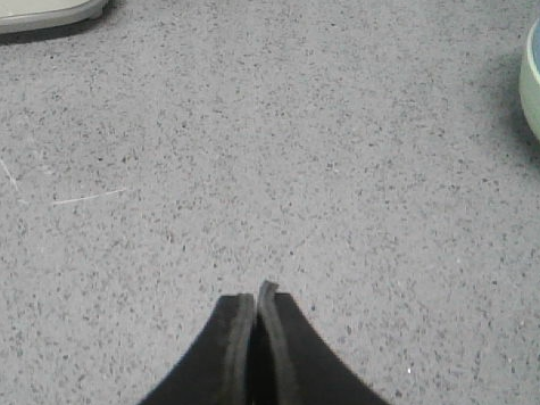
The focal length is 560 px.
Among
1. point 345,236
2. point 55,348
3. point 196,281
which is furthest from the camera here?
point 345,236

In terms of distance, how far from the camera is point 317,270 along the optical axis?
0.291m

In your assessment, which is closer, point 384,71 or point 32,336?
point 32,336

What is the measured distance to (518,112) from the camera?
36.6 cm

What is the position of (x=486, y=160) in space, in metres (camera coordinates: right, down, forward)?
(0.129, -0.025, 0.340)

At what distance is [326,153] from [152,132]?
10.8cm

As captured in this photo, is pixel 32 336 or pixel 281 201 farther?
pixel 281 201

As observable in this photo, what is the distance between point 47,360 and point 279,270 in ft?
0.390

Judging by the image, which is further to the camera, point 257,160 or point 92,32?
point 92,32

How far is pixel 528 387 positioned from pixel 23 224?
26.4 cm

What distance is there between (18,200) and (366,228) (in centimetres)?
19.4

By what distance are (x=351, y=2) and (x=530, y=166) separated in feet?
0.605

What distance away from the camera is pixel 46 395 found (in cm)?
24.8

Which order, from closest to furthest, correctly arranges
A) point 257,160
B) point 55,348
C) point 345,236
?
point 55,348 < point 345,236 < point 257,160

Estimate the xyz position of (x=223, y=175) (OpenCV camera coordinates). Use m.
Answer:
(-0.027, -0.016, 0.325)

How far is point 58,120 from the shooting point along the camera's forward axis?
34.7 centimetres

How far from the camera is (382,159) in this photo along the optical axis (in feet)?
1.107

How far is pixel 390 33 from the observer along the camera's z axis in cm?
41.0

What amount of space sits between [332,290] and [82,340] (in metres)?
0.124

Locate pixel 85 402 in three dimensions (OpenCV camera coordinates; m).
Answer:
(-0.082, 0.089, 0.247)

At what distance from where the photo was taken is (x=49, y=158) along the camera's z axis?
1.076 feet

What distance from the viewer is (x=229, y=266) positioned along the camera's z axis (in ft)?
0.950

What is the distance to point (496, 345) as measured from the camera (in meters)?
0.271
